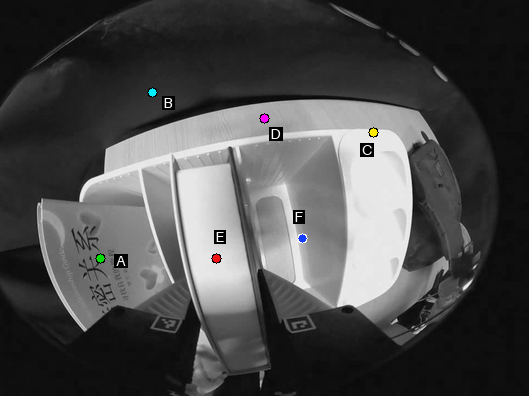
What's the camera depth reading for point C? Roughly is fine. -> ~141 mm
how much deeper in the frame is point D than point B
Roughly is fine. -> ~149 mm
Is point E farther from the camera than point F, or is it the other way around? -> point F
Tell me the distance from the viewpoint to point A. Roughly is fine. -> ~94 mm
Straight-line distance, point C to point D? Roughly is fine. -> ~249 mm
